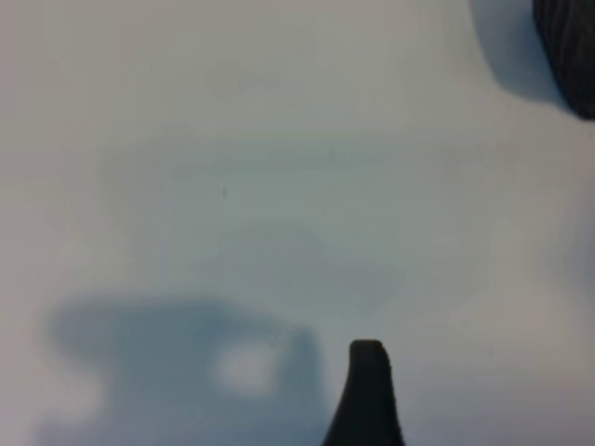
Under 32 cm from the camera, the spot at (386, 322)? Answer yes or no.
Yes
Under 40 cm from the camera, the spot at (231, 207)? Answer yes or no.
Yes
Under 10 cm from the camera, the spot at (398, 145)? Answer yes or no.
No
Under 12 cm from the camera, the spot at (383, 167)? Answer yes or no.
No
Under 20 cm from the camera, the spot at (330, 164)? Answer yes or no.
No
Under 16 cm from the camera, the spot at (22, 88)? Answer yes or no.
No
